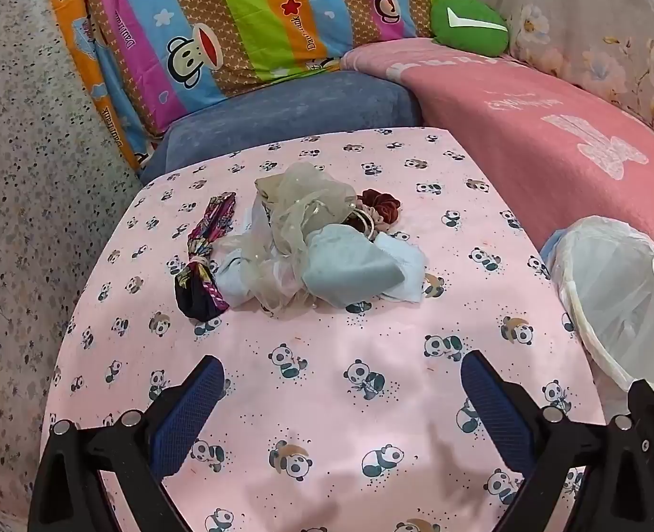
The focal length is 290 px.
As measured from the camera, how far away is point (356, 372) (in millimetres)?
237

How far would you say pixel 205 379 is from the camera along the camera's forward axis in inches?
3.79

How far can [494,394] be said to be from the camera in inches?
3.17

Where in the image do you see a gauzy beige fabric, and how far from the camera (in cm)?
(306, 203), 25.2 cm

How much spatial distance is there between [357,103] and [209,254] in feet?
1.98

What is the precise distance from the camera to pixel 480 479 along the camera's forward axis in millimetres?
156

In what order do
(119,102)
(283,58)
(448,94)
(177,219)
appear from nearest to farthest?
(177,219) < (448,94) < (119,102) < (283,58)

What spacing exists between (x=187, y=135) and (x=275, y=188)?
0.58 m

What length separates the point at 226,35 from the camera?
689mm

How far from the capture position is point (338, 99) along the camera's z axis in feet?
2.36

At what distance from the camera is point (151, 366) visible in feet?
0.88

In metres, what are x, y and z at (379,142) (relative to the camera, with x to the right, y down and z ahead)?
(0.091, -0.220, 0.483)

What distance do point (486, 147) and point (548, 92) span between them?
0.37 m

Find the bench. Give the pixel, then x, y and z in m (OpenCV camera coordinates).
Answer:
[339, 436], at (0.009, 0.134, 0.203)

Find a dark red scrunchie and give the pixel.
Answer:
(379, 203)

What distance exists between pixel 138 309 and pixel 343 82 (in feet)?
2.89

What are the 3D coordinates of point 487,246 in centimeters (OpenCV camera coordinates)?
(18.2, -2.2, 29.7)

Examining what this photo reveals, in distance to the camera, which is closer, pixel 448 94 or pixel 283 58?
pixel 448 94

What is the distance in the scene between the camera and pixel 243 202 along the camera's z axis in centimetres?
42.1

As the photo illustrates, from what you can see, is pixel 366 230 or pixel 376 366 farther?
pixel 366 230
